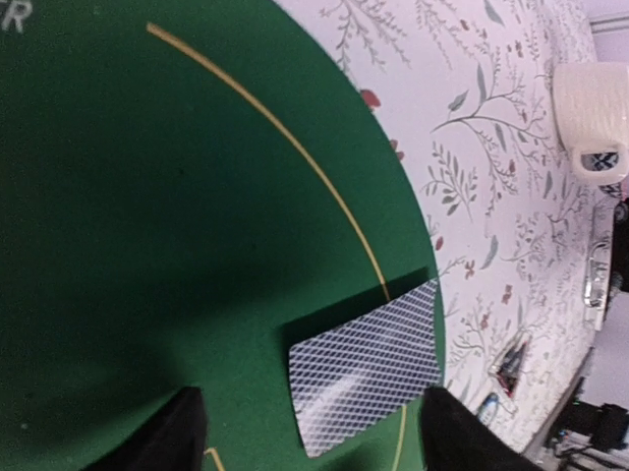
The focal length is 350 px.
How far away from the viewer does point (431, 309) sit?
0.16 meters

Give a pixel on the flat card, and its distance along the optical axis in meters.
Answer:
(366, 377), 0.145 meters

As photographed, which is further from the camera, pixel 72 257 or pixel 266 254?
pixel 266 254

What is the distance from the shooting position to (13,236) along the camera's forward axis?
0.07 m

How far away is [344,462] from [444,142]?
0.17 m

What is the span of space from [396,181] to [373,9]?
81mm

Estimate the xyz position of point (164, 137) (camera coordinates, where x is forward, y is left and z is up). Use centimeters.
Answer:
(9.2, 4.4, 2.8)

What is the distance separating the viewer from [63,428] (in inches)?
3.06

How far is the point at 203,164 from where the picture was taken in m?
0.10

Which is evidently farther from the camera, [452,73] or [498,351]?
[498,351]

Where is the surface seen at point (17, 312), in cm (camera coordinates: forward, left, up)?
(7.1, 8.3, -2.2)

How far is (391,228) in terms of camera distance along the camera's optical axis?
0.484ft

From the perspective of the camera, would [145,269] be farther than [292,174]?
No

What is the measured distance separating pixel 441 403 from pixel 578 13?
2.261 ft

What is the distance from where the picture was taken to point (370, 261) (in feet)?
0.47

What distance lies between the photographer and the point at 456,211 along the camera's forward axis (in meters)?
0.18

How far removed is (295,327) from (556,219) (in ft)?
1.00

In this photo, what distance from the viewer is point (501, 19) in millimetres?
207

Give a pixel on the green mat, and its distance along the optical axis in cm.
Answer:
(141, 245), 9.1 cm
